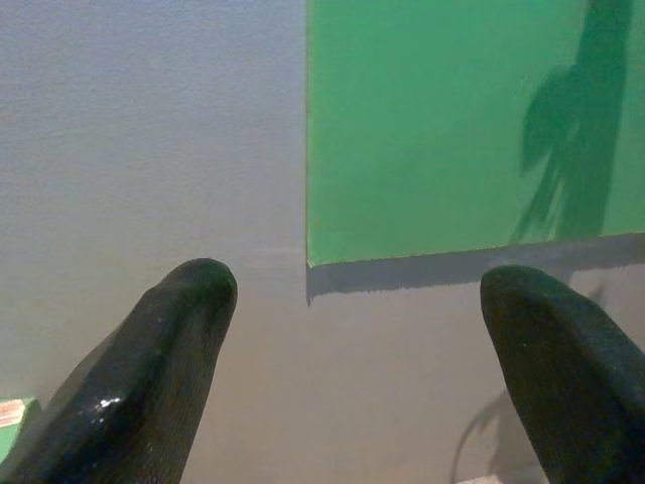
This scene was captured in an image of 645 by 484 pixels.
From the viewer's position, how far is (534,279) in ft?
0.291

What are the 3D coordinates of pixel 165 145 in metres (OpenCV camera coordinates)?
(-0.112, -0.067, 0.286)

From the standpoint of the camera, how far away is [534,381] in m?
0.078

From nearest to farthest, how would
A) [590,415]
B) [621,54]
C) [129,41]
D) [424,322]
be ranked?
[590,415], [129,41], [621,54], [424,322]

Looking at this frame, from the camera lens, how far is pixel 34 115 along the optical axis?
25.8 centimetres

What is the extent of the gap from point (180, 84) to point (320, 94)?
0.300 ft

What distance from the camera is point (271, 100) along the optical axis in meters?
0.279

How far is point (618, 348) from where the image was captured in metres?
0.066

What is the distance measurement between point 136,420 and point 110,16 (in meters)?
0.254

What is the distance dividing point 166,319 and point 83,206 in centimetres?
27.9

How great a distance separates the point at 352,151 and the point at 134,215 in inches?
6.80

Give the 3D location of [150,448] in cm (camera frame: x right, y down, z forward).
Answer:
(-2.7, 3.1, 6.2)

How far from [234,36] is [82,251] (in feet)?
0.669

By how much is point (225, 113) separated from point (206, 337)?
22.8cm

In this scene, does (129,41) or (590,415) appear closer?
(590,415)

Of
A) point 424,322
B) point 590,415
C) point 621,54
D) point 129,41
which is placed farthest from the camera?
point 424,322

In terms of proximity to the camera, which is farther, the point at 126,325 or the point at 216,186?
the point at 216,186

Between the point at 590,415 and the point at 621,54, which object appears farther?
the point at 621,54

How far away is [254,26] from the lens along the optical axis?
251 mm

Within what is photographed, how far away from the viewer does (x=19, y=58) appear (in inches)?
9.39

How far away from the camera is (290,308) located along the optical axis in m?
0.399

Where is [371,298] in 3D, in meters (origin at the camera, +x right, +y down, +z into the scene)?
(0.045, 0.057, 0.412)

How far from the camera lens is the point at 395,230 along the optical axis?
35.6cm
